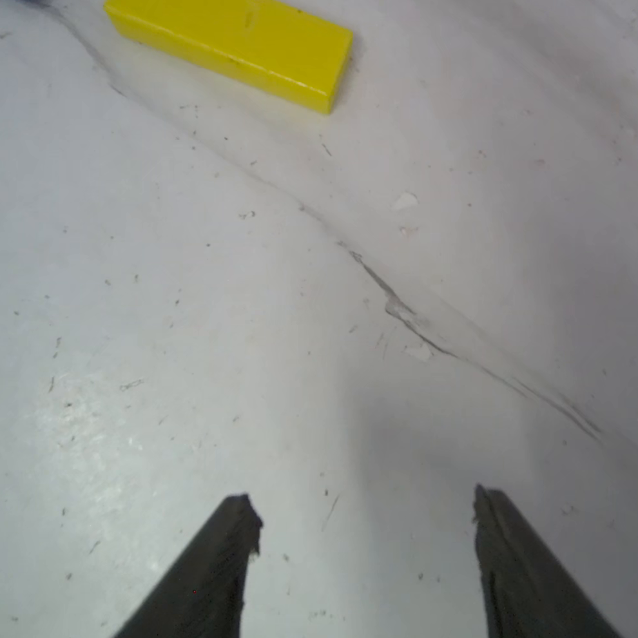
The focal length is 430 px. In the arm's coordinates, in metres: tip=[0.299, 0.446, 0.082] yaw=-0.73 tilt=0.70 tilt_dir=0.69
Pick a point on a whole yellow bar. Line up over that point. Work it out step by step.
Whole yellow bar: at (229, 29)
Where the gripper would land: (342, 465)
Error right in the image ≈ -0.048 m
Error up in the image ≈ 0.151 m
Image right, in the arm's axes = (cos(yaw), sin(yaw)) = (cos(-0.73), sin(-0.73)) = (0.745, -0.667)
Image up, in the arm's axes = (-sin(yaw), cos(yaw)) = (0.667, 0.745)
Move = error right * image right + error up * image up = -0.048 * (0.745, -0.667) + 0.151 * (0.667, 0.745) = (0.065, 0.145) m
Target = tip + move = (0.299, 0.446) + (0.065, 0.145) = (0.364, 0.591) m
Length of the move = sqrt(0.065^2 + 0.145^2) = 0.159 m
Lined up before moving (within 0.02 m)? 0.159 >= 0.02, so no
